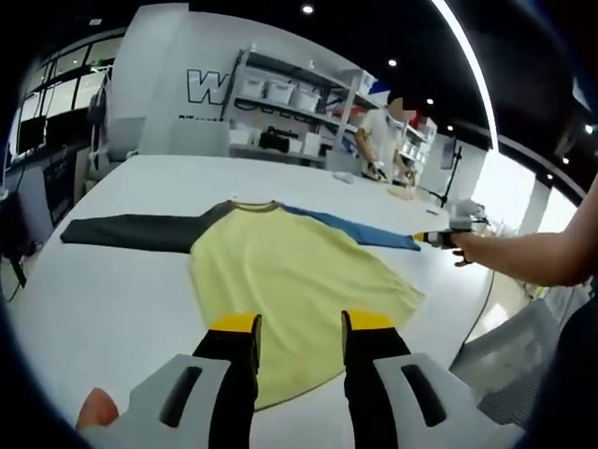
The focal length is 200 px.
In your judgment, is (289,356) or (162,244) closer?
(289,356)

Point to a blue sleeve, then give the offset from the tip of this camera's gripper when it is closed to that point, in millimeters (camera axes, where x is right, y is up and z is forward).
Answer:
(360, 235), offset (150, 22, 378)

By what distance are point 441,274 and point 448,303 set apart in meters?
0.12

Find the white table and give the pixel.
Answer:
(84, 291)

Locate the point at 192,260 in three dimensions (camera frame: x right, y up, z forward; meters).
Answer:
(-0.166, -0.054, 0.261)

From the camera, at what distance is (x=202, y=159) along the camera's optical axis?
0.84 meters

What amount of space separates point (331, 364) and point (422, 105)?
17.783ft

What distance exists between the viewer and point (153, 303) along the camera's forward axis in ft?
0.57

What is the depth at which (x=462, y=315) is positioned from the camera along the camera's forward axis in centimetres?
27.9

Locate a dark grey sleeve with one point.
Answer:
[126,232]

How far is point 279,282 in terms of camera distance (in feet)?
0.91

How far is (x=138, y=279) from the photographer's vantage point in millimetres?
192

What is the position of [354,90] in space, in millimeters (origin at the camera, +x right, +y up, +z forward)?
(698, 1830, 2208)

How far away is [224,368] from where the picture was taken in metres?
0.05

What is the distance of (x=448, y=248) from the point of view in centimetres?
41.5

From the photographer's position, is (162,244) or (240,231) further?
(240,231)

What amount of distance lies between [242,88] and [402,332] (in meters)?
2.27

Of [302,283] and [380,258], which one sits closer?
[302,283]

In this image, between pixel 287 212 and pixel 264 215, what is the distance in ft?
0.22

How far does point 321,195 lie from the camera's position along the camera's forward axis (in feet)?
2.46
